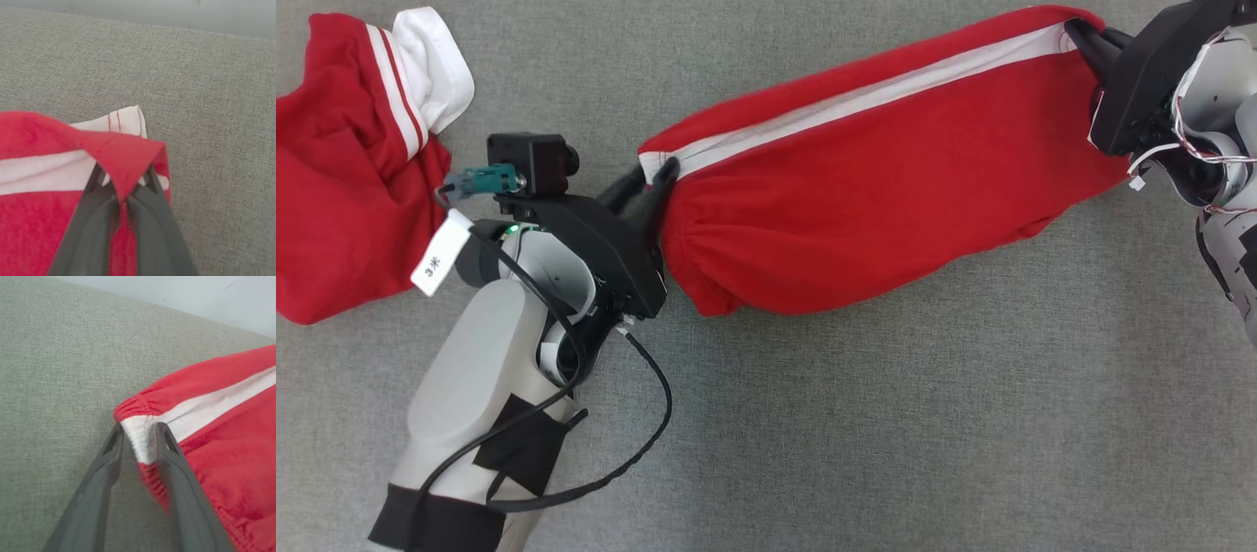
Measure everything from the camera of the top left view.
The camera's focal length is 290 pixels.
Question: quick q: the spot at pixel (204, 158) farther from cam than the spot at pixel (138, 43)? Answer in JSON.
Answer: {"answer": false}

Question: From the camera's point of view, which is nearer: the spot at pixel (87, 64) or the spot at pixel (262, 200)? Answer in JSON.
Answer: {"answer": "spot at pixel (262, 200)"}

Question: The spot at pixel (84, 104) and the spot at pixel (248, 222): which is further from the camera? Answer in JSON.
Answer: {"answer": "spot at pixel (84, 104)"}

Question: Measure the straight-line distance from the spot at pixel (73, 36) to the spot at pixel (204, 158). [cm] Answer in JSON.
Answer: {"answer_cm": 13.0}

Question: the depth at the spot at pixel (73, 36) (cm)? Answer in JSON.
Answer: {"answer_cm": 20.7}

